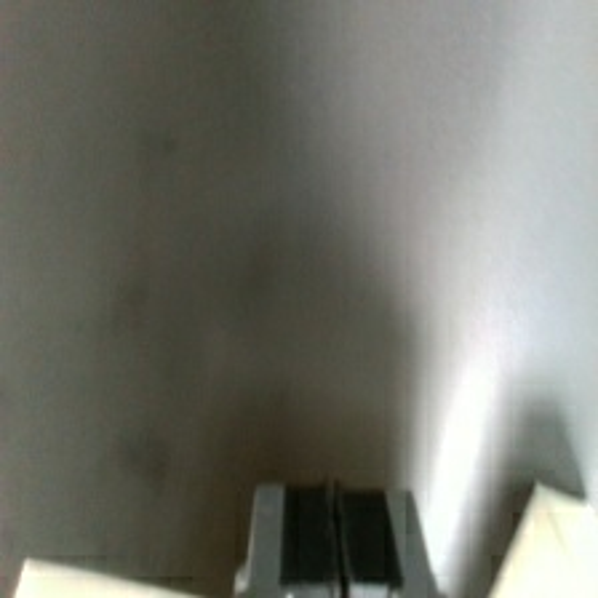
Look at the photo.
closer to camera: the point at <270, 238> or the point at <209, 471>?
the point at <270, 238>
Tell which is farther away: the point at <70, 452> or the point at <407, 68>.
the point at <70, 452>
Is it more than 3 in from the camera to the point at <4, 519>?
yes
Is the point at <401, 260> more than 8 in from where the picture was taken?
no
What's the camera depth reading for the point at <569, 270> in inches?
4 in
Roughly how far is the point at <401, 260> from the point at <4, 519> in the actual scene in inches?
5 in
